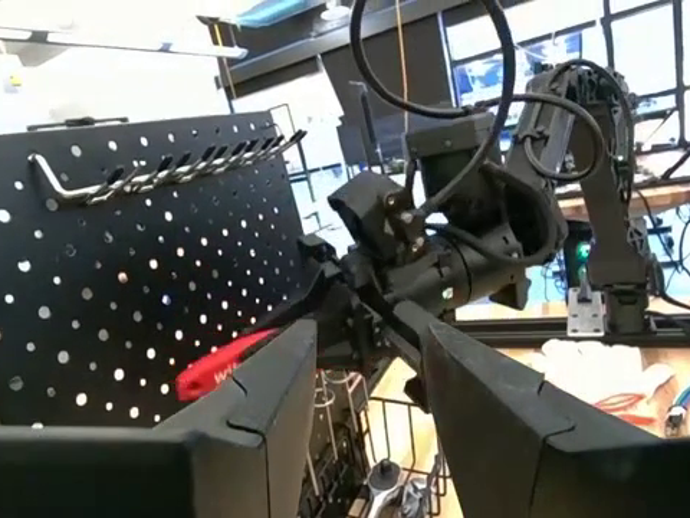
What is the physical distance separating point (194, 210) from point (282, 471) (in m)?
0.29

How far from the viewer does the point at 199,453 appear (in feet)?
0.12

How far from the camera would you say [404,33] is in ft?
13.13

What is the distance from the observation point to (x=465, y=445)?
0.08m

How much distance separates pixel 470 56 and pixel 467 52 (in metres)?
0.04

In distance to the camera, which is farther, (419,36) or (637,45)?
(419,36)

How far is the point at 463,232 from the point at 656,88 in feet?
13.10

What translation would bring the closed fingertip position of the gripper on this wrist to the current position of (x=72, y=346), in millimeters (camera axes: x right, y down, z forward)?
(-151, 26, 130)

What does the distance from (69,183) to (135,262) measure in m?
0.06

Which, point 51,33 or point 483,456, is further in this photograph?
point 51,33

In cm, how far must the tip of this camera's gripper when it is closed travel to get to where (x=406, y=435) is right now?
55.9

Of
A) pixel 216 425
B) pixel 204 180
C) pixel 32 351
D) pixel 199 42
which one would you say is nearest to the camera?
pixel 216 425

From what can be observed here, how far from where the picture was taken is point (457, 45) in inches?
155.69

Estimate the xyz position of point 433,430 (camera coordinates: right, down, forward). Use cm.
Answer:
(11.6, 22.7, 61.6)

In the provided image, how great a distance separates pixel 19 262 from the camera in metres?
0.22

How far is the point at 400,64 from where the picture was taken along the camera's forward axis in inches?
157.13

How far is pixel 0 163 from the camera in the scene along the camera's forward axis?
8.57 inches

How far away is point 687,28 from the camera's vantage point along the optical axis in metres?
3.27

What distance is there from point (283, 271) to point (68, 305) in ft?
0.68

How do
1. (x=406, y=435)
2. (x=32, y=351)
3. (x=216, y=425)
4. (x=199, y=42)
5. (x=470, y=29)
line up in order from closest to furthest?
(x=216, y=425) < (x=32, y=351) < (x=406, y=435) < (x=470, y=29) < (x=199, y=42)

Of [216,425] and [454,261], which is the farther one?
[454,261]

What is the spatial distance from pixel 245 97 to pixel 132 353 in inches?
192.56

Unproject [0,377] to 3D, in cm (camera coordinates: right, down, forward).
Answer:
(-15.9, 5.5, 20.7)

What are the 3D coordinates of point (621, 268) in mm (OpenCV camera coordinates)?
(386, 13, 660)

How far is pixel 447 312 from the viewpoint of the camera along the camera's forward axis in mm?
317

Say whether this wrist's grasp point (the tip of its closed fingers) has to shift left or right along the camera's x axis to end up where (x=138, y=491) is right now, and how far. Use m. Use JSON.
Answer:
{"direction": "left", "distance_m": 0.022}

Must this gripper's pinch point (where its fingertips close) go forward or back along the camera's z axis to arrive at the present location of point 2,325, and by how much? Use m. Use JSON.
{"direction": "forward", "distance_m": 0.101}
